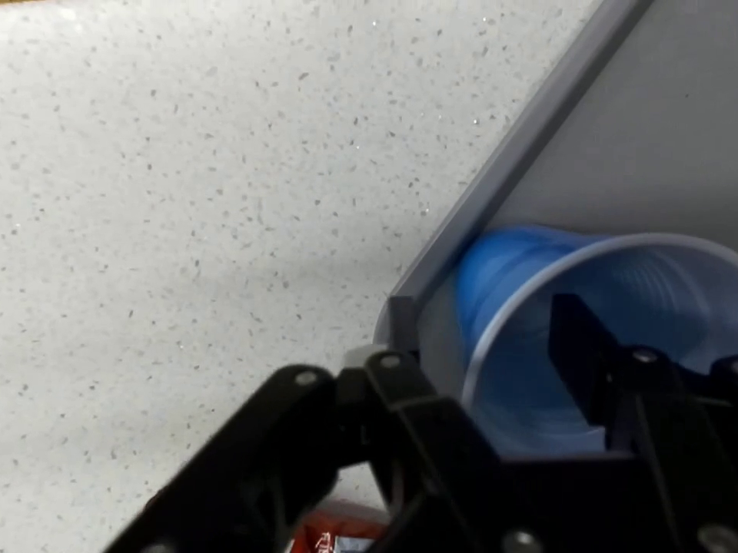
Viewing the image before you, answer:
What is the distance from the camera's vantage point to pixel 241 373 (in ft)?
0.89

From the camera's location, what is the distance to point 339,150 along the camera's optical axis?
0.25 m

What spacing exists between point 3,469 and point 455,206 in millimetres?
254

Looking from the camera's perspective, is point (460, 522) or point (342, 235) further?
point (342, 235)

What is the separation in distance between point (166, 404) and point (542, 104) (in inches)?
8.82

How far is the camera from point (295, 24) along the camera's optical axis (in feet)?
0.79

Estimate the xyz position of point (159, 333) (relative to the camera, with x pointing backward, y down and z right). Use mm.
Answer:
(-267, 27, -98)

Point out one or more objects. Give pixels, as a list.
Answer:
- blue cup (500, 269)

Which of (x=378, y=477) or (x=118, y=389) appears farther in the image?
(x=118, y=389)

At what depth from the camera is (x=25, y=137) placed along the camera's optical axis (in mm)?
247

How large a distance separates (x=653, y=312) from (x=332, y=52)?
0.547 ft

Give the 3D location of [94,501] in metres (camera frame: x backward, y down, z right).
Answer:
(-0.287, 0.114, -0.138)

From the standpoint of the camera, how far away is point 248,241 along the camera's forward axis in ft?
0.85

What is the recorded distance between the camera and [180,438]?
279mm

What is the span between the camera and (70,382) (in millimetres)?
271

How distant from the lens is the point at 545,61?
0.805 feet

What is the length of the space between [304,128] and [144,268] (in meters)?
0.10
